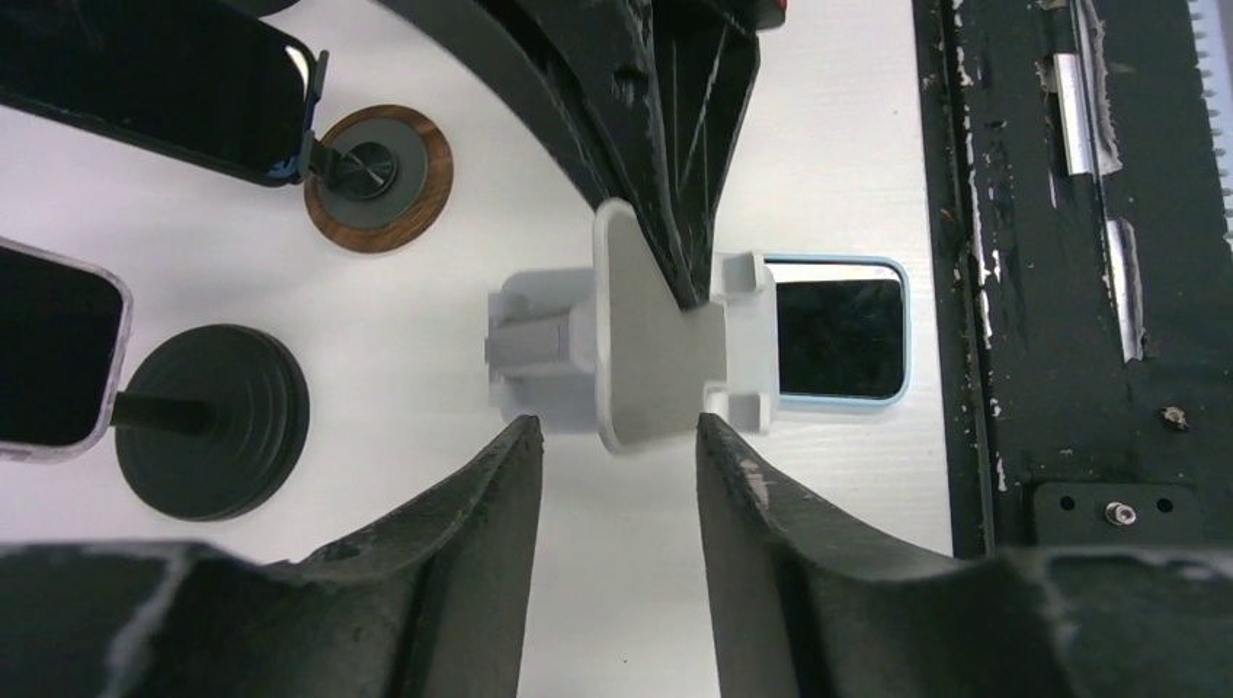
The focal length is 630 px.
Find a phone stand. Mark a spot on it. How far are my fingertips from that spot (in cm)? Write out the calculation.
Where the fingertips would meet: pixel (618, 429), depth ≈ 14.9 cm
Phone stand: pixel (211, 406), depth ≈ 34.6 cm
Forward = object depth - fingertip depth = 34.6 - 14.9 = 19.7 cm
Right of the fingertips ≈ -22.8 cm
Down from the fingertips ≈ 1.2 cm
Total distance = √(forward² + right² + down²) = √(19.7² + (-22.8)² + 1.2²) = 30.2 cm
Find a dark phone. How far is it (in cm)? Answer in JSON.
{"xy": [178, 76], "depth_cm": 26.4}
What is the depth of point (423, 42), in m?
0.392
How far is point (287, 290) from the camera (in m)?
0.371
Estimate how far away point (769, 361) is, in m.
0.231
